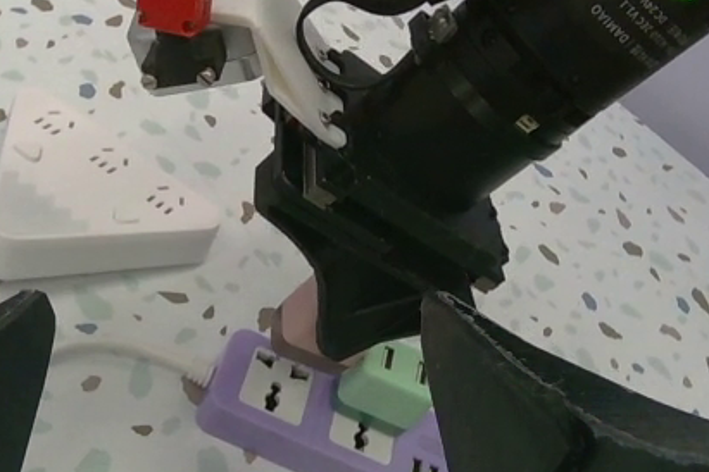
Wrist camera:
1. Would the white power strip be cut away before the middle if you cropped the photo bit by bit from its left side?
yes
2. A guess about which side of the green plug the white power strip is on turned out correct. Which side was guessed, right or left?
left
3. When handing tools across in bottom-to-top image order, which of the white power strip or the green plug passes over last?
the white power strip
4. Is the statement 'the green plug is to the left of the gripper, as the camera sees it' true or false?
false
